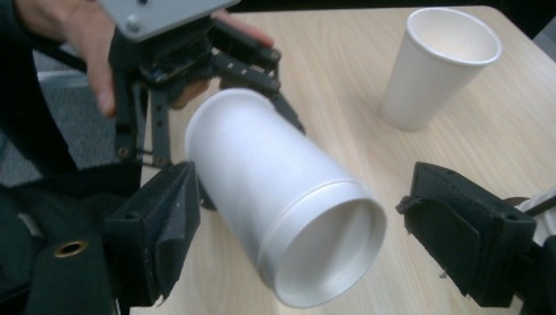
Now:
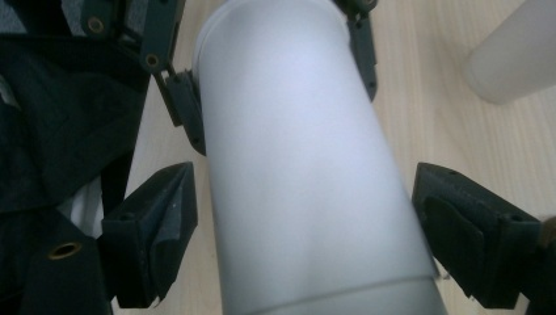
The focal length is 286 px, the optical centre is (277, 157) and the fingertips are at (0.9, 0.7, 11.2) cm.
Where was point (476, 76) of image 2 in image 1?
[390, 114]
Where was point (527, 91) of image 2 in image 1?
[434, 111]
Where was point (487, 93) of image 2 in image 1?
[403, 124]
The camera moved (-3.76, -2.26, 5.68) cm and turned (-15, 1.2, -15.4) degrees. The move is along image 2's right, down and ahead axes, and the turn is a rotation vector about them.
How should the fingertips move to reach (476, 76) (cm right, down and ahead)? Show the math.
Match in image 1: (390, 114)
Lens distortion: small
With the camera's turn undone = (390, 114) rotated by (15, -1.2, 15.4) degrees = (408, 68)
Shift in x = 408 - 476 = -68 px
Pixels from centre = 408 - 277 = 131 px
Depth = (focal length × move right - pixels from centre × move ahead) / shift = (286 × (-3.76) - 131 × 5.68) / (-68) = (-1075.36 - 744.08) / (-68) = -1819.44 / (-68) = 26.8 cm
Right of the camera ≈ 18.9 cm
Down from the camera ≈ -7.6 cm
Offset = (right, down, depth) - fingertips = (18.9, -7.6, 26.8) - (0.9, 0.7, 11.2) = (18.0, -8.3, 15.6) cm
Between the fingers? no
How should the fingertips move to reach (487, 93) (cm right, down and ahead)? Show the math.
Match in image 1: (403, 124)
Lens distortion: small
With the camera's turn undone = (403, 124) rotated by (15, -1.2, 15.4) degrees = (417, 82)
Shift in x = 417 - 487 = -70 px
Pixels from centre = 417 - 277 = 140 px
Depth = (focal length × move right - pixels from centre × move ahead) / shift = (286 × (-3.76) - 140 × 5.68) / (-70) = (-1075.36 - 795.2) / (-70) = -1870.56 / (-70) = 26.7 cm
Right of the camera ≈ 19.9 cm
Down from the camera ≈ -6.0 cm
Offset = (right, down, depth) - fingertips = (19.9, -6.0, 26.7) - (0.9, 0.7, 11.2) = (19.0, -6.7, 15.5) cm
Between the fingers? no
